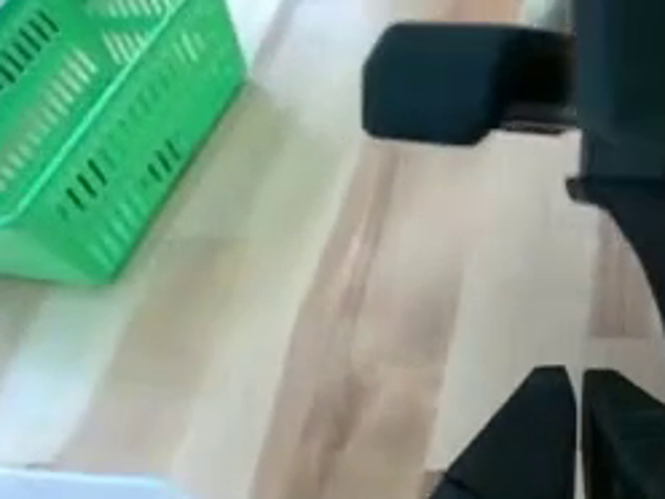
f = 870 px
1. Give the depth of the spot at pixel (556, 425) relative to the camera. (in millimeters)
Close to 84 millimeters.
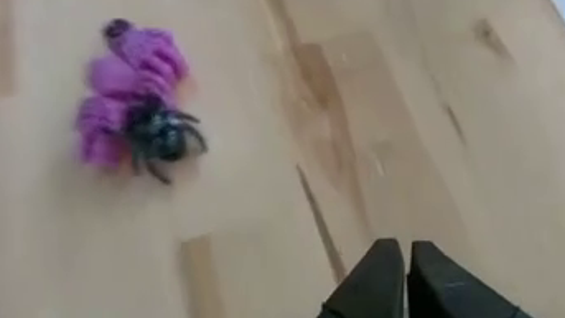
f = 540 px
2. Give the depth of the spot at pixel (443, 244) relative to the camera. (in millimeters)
Close to 157 millimeters.
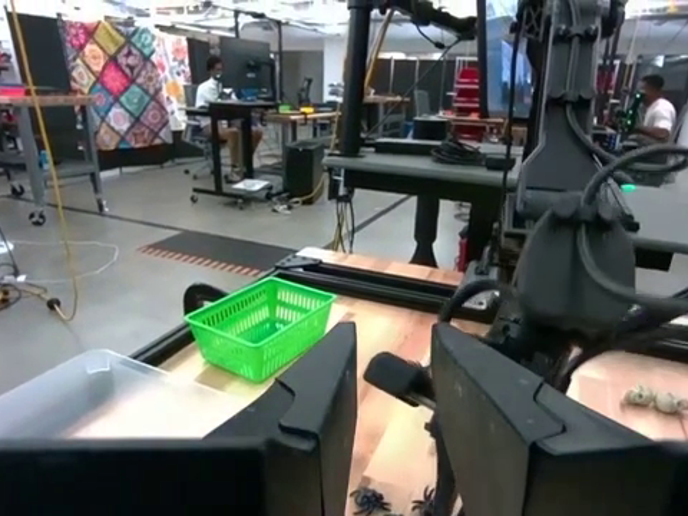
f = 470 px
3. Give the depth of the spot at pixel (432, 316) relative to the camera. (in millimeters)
Close to 658 millimeters.
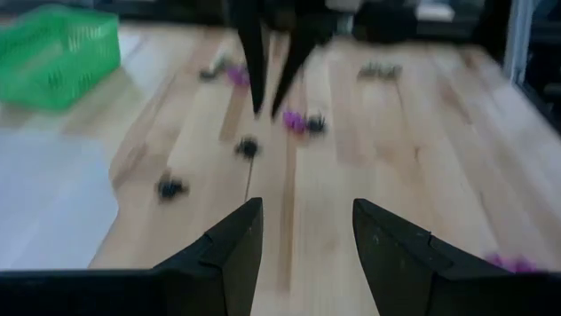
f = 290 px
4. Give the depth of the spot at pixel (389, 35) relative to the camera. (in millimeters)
Close to 194 millimeters.
